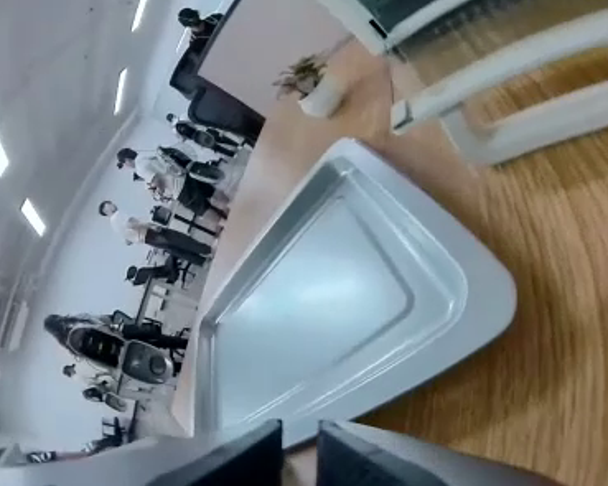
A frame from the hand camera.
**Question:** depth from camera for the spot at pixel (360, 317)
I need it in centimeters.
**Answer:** About 15.3 cm

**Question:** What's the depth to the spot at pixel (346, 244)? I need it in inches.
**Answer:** About 7.8 in

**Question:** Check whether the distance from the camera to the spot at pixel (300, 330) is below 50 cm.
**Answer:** Yes

